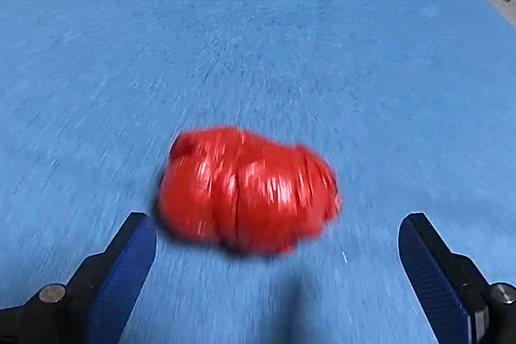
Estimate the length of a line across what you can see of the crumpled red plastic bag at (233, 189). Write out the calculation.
Physical span: about 7.6 cm
Opposite edges: (162, 173), (338, 213)
Span in the image = sqrt((338 - 162)^2 + (213 - 173)^2) = 180 px
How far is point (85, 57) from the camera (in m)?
0.221
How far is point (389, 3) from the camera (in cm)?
30.7
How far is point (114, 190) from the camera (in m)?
0.172
